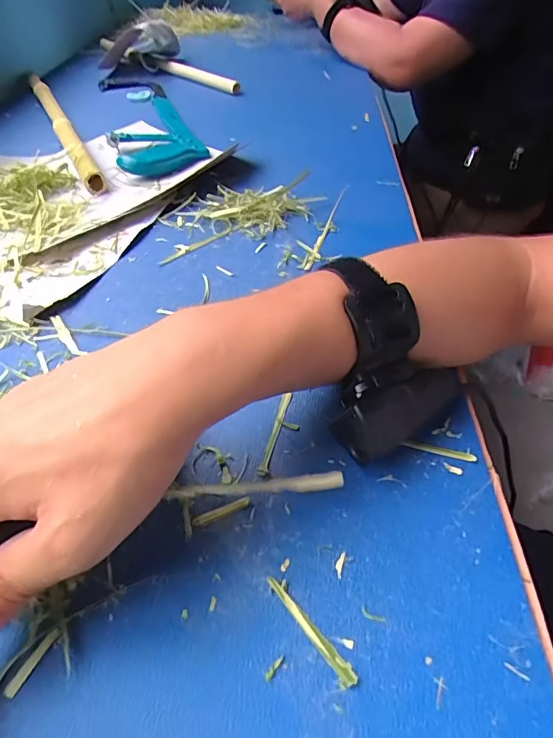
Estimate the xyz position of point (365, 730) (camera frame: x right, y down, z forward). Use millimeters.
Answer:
(34, 137, 185)

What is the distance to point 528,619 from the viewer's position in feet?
0.691

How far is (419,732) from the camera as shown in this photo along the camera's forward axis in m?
0.185

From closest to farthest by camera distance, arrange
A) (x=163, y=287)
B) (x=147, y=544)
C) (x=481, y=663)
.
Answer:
(x=481, y=663)
(x=147, y=544)
(x=163, y=287)

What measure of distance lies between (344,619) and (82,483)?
0.416 ft

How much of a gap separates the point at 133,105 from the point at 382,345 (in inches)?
25.68

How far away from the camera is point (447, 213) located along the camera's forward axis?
1.009 metres

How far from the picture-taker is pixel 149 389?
0.605 feet

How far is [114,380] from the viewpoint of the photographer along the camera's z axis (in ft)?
0.623

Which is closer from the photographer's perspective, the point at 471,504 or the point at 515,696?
the point at 515,696

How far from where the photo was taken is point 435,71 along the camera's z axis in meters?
0.805

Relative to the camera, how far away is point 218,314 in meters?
0.209

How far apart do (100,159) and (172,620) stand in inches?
21.35

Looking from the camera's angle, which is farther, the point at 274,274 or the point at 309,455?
the point at 274,274

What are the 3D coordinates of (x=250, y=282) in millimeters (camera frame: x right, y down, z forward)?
(-22, -72, 385)

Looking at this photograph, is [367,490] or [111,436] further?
[367,490]

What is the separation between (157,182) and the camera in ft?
1.606

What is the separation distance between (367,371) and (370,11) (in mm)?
800

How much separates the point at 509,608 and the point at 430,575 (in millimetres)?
34

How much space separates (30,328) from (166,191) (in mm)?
211

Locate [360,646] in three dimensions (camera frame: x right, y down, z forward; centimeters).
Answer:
(3.5, 11.6, 20.4)

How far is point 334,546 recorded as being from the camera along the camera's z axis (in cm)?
23.3

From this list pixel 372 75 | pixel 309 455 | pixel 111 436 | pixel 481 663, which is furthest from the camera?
pixel 372 75
